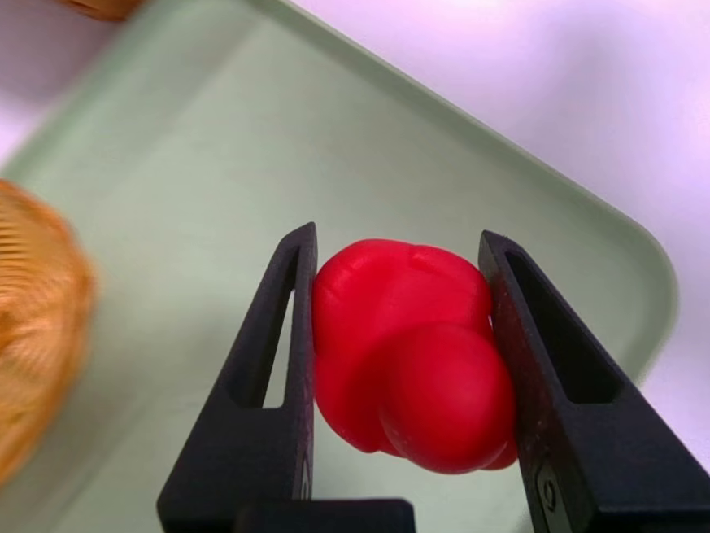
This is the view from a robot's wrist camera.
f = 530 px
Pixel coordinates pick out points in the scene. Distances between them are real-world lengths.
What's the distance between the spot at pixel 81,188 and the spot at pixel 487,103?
19.1 centimeters
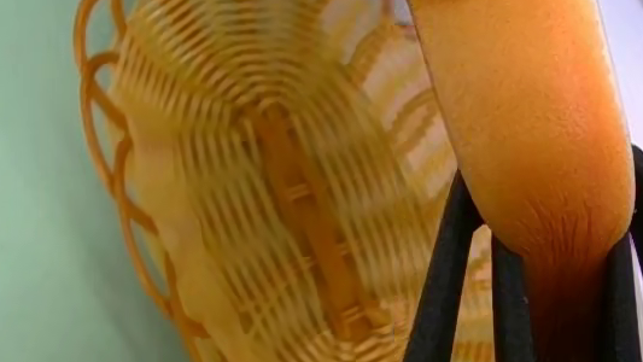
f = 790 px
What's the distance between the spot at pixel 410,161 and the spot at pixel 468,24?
18.2 centimeters
